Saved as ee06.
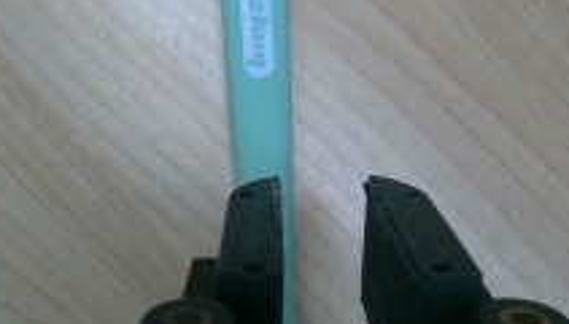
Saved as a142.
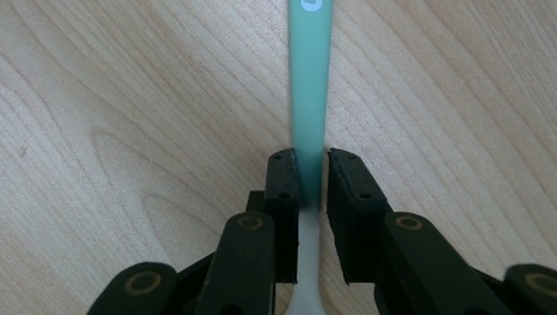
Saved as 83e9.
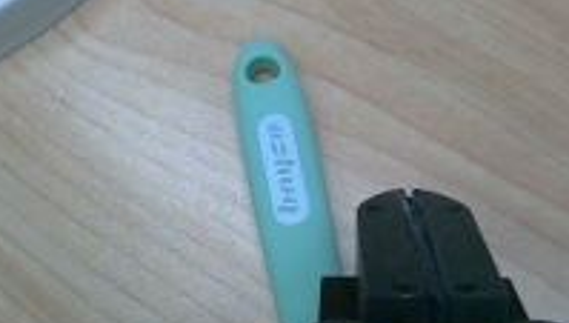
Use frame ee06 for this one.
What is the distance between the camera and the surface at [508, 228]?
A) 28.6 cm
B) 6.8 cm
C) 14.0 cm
C) 14.0 cm
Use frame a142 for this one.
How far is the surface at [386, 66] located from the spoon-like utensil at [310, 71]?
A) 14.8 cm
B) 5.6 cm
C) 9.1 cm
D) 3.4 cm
D) 3.4 cm
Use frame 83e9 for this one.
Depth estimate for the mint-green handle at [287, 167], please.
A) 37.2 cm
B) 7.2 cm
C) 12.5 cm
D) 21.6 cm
C) 12.5 cm
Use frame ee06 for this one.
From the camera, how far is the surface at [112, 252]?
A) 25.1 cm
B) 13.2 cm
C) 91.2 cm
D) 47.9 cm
B) 13.2 cm
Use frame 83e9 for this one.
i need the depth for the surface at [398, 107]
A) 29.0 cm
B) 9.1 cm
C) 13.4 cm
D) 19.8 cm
C) 13.4 cm
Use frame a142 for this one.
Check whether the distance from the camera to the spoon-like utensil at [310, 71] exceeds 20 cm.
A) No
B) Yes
A) No
